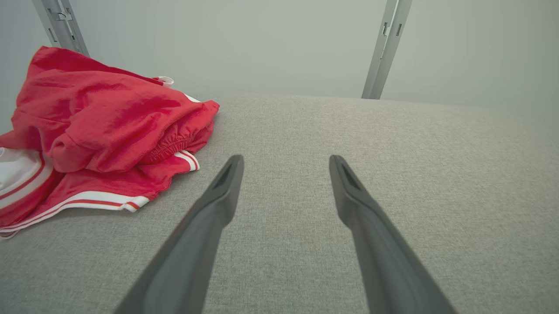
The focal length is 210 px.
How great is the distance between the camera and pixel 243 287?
6.85 inches

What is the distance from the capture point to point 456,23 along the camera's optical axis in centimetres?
65.6

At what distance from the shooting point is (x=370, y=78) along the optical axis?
0.762 m

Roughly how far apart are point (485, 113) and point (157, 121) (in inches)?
25.02

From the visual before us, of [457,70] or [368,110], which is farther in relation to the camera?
[457,70]

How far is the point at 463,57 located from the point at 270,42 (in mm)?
665

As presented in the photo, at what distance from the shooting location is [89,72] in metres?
0.215

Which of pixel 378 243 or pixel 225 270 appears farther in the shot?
pixel 225 270

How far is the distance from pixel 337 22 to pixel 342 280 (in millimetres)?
713

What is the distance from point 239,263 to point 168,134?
0.164 meters

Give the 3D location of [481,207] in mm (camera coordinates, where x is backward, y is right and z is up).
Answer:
(-236, 232, -66)

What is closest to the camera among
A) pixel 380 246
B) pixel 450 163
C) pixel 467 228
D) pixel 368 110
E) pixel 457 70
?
pixel 380 246

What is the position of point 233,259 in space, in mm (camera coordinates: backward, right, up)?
(-189, -41, -97)

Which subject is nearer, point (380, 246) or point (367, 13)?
point (380, 246)

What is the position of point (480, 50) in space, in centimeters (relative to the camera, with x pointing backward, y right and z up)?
(-70.0, 69.0, 34.5)

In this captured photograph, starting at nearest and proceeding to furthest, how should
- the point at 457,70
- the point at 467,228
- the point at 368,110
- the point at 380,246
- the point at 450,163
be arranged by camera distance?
1. the point at 380,246
2. the point at 467,228
3. the point at 450,163
4. the point at 368,110
5. the point at 457,70

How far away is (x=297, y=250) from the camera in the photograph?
0.196 meters

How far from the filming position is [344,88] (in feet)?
2.566

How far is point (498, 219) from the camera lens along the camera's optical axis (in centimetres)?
22.5

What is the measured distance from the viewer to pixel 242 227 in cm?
21.0

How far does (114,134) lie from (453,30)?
3.088 feet

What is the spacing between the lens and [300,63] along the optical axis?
729 millimetres

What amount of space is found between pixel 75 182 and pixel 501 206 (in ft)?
1.571
